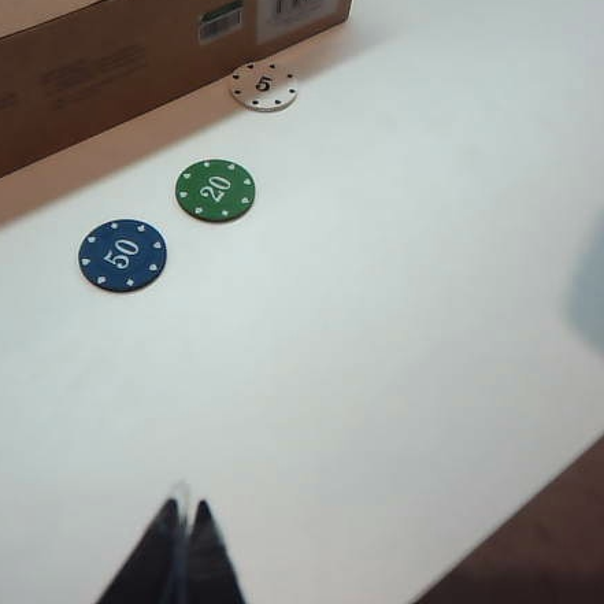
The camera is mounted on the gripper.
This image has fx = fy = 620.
- In gripper coordinates, how is the white chip at (263, 84) offset from the fingertips?
- Head 17 millimeters to the right, 6 millimeters up and 286 millimeters forward.
- sideways offset the blue chip at (121, 255) vs gripper
- My estimate is 47 millimeters to the left.
- Check whether the green chip at (215, 189) sits less than 300 millimeters away from the jaw tips.
- yes
- How far ahead of your fingertips is the blue chip at (121, 255), counting only the way the gripper faces?
- It's 178 millimeters.
